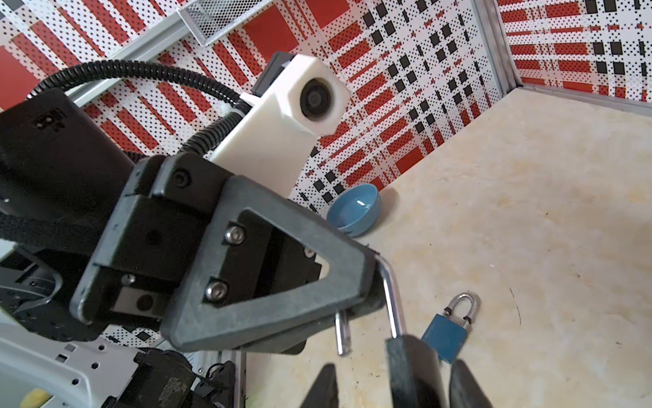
From the camera's point of view, how much farther is the spot at pixel (x=65, y=239) than the black padlock at (x=415, y=407)?
11.5 centimetres
dist the black padlock at (x=415, y=407) to the spot at pixel (x=160, y=60)?
65.3 centimetres
camera to the spot at pixel (x=84, y=315) distance pls
13.7 centimetres
How far is the spot at pixel (x=65, y=239) to the spot at pixel (x=588, y=270)?
43.7 centimetres
